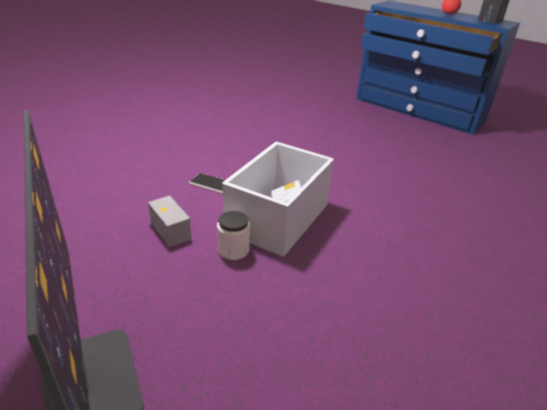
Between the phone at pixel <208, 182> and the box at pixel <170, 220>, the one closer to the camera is the box.
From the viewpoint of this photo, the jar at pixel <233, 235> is 1.13 meters away.
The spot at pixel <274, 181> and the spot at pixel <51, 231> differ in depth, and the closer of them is the spot at pixel <51, 231>.
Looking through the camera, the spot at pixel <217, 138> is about 1.78 meters away.
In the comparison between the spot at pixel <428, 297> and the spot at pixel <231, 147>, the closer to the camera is the spot at pixel <428, 297>.
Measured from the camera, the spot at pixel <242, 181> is 1.26 meters away.
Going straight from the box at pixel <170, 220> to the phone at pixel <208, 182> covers 0.33 meters.
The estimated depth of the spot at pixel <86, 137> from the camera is 1.73 meters.
